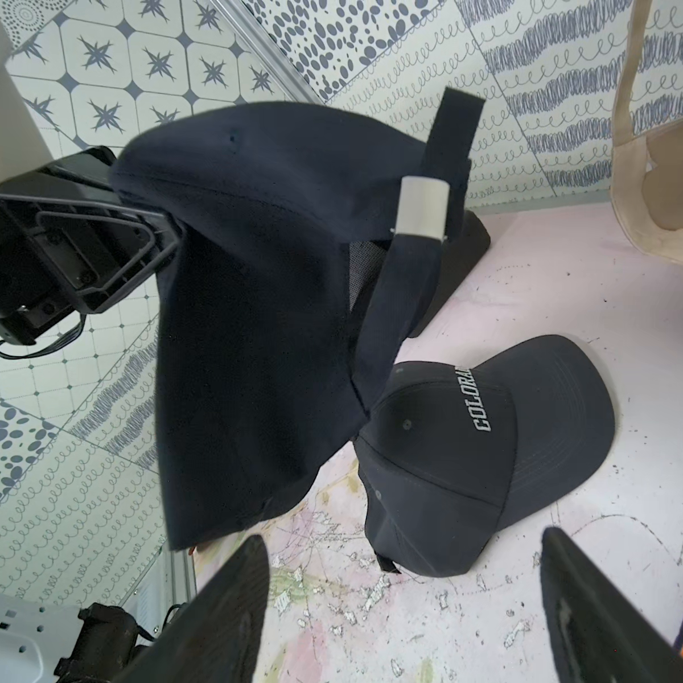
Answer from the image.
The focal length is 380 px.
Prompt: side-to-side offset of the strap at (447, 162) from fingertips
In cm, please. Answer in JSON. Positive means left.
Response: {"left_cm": -1.6}

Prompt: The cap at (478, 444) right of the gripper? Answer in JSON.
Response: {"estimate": true}

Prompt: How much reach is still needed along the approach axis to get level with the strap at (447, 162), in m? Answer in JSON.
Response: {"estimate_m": 0.083}

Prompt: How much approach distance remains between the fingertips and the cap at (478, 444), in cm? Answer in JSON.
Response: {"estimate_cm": 18.0}

